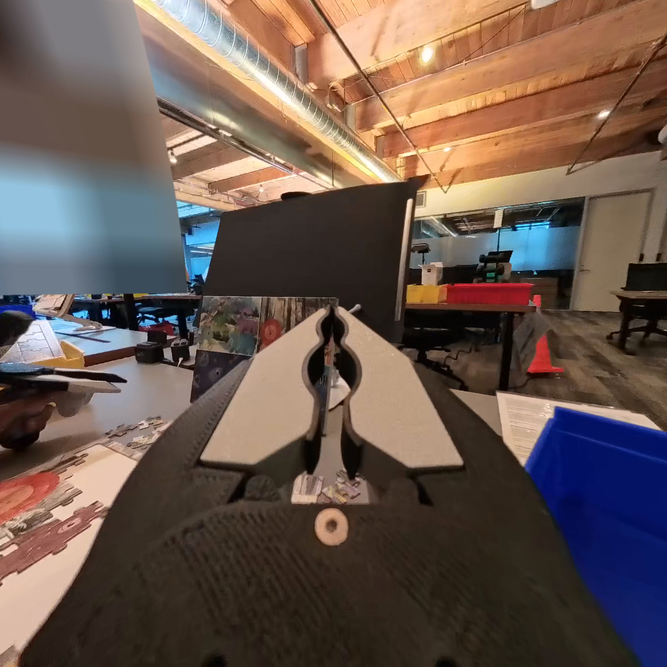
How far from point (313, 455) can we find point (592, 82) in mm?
6125

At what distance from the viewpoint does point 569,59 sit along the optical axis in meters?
2.993

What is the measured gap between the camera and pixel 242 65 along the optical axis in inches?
91.51

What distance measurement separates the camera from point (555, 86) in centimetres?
391.8

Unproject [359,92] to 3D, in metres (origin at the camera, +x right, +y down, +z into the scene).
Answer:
(0.360, -3.302, 3.841)

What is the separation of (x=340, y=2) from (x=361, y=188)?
11.747 ft

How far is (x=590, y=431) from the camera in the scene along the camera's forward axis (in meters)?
0.284

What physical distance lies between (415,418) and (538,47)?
4.902 metres

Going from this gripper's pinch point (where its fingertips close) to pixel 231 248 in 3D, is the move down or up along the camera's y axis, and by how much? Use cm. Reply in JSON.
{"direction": "up", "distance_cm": 17.6}

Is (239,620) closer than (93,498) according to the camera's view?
Yes

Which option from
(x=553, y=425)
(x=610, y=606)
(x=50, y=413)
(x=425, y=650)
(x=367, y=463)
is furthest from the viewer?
(x=50, y=413)

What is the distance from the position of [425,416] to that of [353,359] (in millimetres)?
32

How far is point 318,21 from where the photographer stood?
9.304ft

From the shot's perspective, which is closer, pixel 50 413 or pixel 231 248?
pixel 50 413

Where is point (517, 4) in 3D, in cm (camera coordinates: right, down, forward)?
(150.9, -270.3, 230.1)

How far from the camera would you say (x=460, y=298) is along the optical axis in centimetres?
159.7

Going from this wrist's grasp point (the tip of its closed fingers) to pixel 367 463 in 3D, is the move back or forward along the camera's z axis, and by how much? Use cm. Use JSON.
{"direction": "back", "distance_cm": 8.1}

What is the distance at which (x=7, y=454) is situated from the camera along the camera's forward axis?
1.356ft

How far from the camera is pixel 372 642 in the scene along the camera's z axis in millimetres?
38

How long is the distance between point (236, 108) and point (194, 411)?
13.241 feet

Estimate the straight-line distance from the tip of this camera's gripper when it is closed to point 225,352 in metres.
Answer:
0.440

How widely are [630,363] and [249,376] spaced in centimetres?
404.4

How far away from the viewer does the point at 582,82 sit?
12.507ft

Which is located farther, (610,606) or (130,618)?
(610,606)

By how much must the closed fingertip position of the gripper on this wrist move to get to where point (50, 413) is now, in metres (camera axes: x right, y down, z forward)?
(-0.444, 0.139, 0.286)

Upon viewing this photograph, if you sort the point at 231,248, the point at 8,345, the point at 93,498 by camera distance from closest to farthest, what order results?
the point at 93,498
the point at 8,345
the point at 231,248

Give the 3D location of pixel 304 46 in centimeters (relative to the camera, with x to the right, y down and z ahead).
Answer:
(-32.2, -314.7, 307.1)
